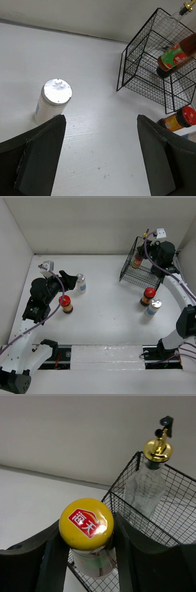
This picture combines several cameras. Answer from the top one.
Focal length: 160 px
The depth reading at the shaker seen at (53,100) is thirty centimetres.
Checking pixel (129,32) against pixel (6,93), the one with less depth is pixel (6,93).
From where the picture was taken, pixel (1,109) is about thirty-nine centimetres away.
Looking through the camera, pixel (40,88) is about forty-six centimetres away.
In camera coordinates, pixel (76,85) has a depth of fifty-two centimetres.
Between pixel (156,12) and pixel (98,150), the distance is forty-eight centimetres.
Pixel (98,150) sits forty-five centimetres from the camera.
